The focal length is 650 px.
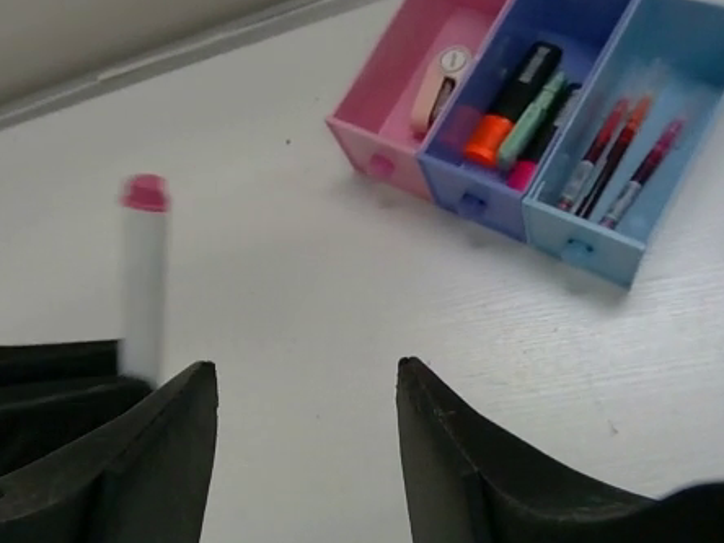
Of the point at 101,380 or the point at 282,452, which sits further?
the point at 282,452

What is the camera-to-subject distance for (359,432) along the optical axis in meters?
0.443

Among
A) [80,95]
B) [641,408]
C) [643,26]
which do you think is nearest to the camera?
[641,408]

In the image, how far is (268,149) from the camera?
544mm

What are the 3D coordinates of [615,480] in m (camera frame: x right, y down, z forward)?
(0.153, 0.126, 0.392)

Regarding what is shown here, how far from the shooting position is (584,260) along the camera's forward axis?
41.2cm

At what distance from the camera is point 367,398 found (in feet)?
1.475

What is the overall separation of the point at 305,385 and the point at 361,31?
30.6 centimetres

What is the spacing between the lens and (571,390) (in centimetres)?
41.7

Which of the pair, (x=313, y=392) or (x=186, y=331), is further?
(x=186, y=331)

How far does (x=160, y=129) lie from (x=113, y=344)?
0.423m

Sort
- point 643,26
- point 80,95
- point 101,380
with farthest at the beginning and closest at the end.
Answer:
1. point 80,95
2. point 643,26
3. point 101,380

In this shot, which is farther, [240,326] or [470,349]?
[240,326]

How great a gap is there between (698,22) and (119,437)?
446 mm

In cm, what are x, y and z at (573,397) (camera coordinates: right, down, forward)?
(13.4, 8.0, 41.5)

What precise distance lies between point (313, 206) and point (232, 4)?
0.237 meters

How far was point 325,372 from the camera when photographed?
18.28 inches

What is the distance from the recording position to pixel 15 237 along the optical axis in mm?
589

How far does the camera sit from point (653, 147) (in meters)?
0.445

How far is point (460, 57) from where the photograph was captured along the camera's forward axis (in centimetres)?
48.5

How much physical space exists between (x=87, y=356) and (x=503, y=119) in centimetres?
36.0

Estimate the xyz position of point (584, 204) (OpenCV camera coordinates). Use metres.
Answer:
(0.150, -0.045, 0.444)

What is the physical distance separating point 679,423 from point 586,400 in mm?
54
